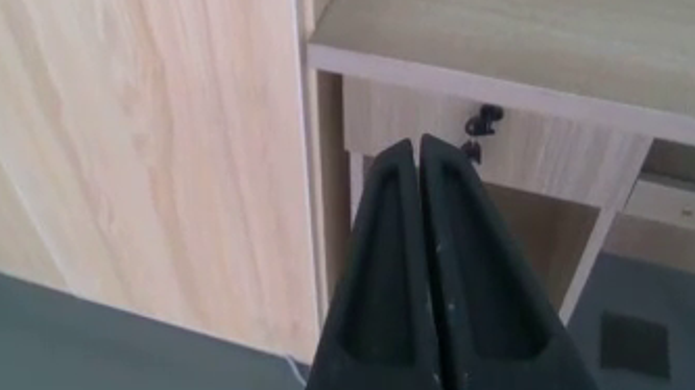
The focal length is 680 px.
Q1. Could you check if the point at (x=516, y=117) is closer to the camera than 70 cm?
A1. Yes.

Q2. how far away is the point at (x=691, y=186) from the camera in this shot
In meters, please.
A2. 0.580

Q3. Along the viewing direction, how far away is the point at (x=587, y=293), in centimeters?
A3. 109.1

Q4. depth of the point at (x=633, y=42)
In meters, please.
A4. 0.566

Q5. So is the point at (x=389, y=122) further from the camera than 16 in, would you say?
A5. Yes.

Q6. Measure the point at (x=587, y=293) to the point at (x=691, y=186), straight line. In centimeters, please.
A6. 54.4

